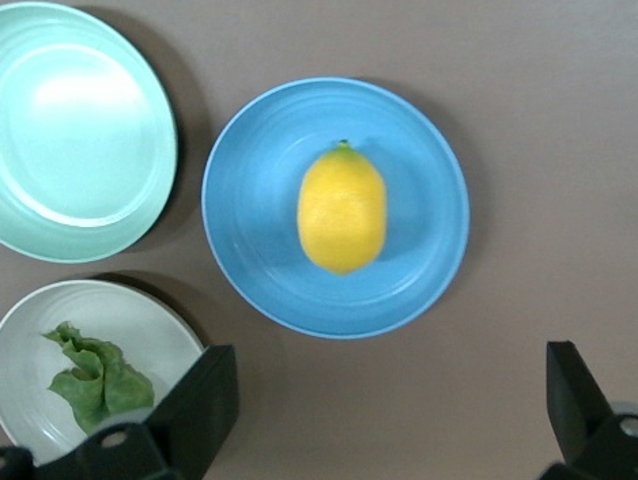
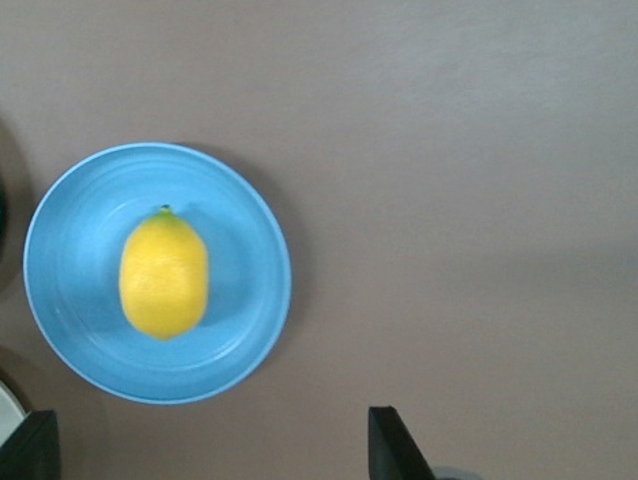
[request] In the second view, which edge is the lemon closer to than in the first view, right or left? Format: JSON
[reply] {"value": "left"}
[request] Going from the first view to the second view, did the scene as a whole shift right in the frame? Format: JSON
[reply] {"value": "no"}
